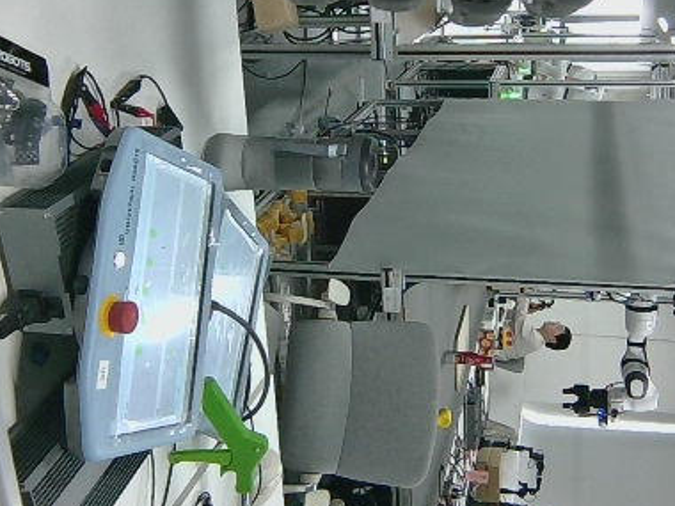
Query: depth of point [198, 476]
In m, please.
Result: Roughly 1.164 meters.
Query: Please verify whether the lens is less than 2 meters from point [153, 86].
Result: Yep.
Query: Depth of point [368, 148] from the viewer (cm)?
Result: 112.9 centimeters or so.
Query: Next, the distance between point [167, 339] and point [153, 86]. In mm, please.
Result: They're about 307 millimeters apart.
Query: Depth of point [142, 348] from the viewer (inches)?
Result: The depth is 32.2 inches.
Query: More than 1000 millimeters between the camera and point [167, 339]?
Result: Nope.
